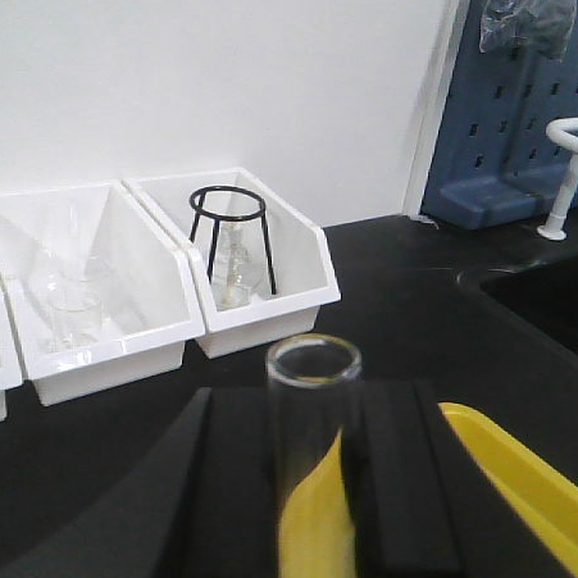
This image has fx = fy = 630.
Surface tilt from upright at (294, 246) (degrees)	8°
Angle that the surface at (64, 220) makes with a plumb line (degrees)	5°
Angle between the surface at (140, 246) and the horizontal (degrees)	84°
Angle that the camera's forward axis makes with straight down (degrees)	58°
